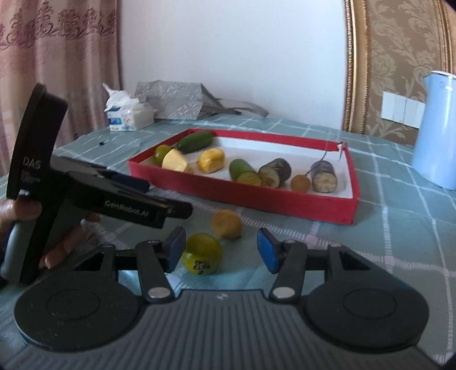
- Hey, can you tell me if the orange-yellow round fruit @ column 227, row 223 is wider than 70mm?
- no
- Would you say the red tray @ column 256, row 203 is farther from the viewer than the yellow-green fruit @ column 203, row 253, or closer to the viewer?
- farther
